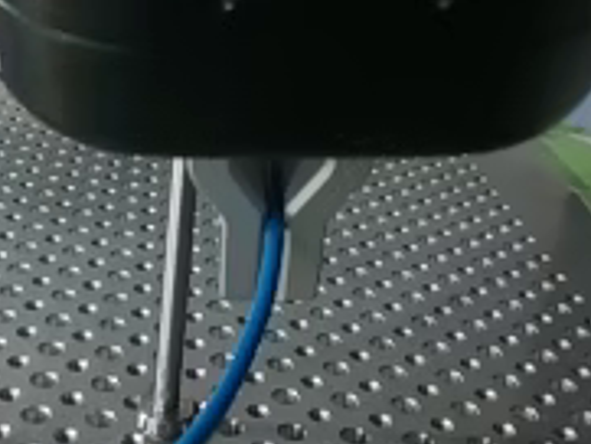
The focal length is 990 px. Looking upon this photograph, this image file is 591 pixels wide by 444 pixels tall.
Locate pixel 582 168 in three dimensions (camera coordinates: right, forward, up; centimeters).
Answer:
(16.5, 59.7, 3.1)

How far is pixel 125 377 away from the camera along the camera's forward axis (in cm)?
32.6

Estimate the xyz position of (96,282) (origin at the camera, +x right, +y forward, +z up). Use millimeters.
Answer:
(-79, 386, -24)

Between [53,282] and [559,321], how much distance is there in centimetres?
20.1

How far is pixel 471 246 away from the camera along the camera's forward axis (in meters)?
0.468

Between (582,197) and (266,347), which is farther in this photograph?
(582,197)

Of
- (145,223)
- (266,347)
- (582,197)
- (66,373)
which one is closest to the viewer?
(66,373)

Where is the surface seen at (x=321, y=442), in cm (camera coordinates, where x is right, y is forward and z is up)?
(0.8, 30.8, -6.8)

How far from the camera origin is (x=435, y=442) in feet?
1.041

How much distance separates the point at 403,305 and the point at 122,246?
120 millimetres

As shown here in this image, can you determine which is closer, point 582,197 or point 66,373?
point 66,373

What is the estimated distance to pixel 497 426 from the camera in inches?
13.10

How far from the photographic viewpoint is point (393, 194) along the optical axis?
1.703 ft

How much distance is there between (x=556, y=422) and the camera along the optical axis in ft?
1.110

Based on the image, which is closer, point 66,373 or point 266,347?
point 66,373

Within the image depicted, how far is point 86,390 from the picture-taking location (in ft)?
1.036

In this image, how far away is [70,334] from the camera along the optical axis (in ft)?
1.134

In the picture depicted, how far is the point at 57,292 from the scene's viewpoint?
0.375 metres

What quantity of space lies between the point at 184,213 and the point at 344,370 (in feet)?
0.351

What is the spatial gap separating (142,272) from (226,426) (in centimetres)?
10.6

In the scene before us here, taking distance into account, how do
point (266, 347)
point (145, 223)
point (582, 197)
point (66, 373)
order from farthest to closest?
point (582, 197)
point (145, 223)
point (266, 347)
point (66, 373)

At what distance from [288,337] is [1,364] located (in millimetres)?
105

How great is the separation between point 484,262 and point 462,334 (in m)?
0.076
